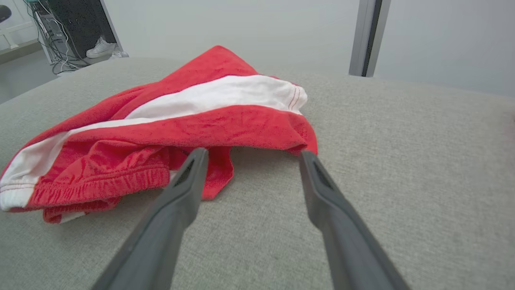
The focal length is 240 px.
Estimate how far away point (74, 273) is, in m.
0.160
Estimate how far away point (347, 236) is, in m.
0.066
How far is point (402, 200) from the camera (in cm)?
17.5
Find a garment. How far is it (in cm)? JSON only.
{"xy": [217, 107], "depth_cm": 17.8}
